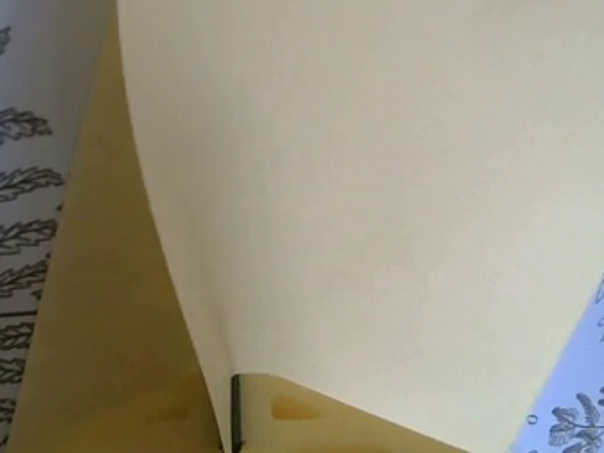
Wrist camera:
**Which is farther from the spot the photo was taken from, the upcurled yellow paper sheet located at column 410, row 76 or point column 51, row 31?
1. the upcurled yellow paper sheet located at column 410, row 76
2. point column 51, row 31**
1. the upcurled yellow paper sheet located at column 410, row 76

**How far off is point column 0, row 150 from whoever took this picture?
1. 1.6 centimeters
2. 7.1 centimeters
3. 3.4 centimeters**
2. 7.1 centimeters

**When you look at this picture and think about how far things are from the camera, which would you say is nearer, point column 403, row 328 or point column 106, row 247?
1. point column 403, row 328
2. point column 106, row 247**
2. point column 106, row 247

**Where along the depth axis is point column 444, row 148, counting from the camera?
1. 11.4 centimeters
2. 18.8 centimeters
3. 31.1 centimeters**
1. 11.4 centimeters

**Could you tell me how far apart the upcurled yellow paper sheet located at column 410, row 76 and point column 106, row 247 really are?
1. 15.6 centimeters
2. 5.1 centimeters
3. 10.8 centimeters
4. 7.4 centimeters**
2. 5.1 centimeters

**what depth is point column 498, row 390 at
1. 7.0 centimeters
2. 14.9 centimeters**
2. 14.9 centimeters

